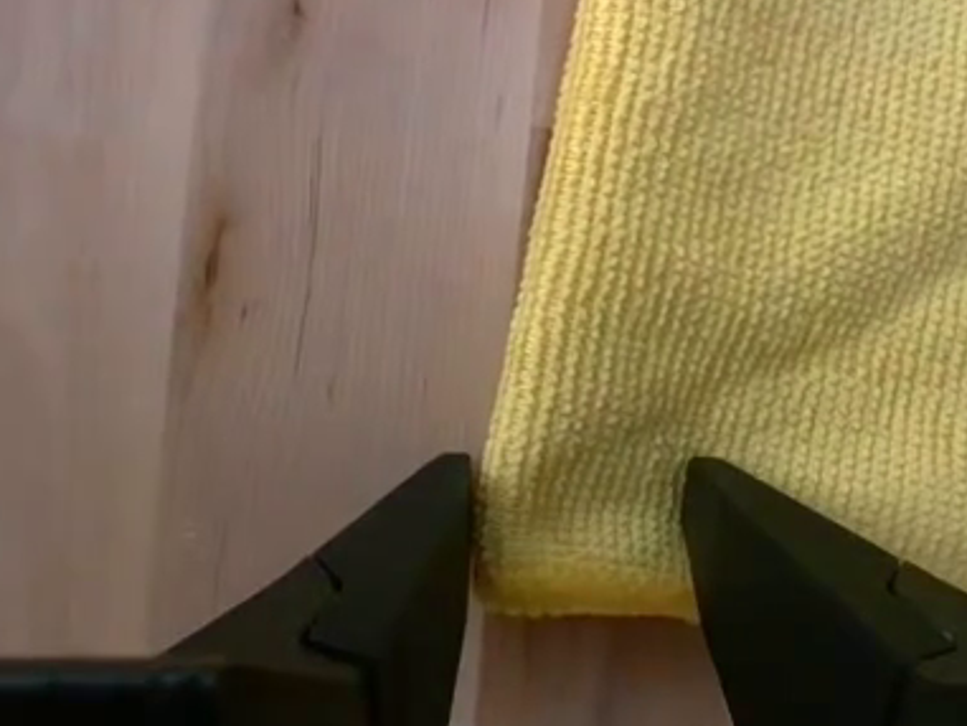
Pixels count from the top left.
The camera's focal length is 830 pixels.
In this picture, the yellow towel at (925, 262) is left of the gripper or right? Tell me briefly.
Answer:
Looks like right.
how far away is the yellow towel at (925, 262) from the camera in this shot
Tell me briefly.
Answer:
It's roughly 109 millimetres from the lens.
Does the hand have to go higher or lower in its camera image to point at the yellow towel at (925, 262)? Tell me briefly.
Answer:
Go up to aim at the yellow towel at (925, 262).
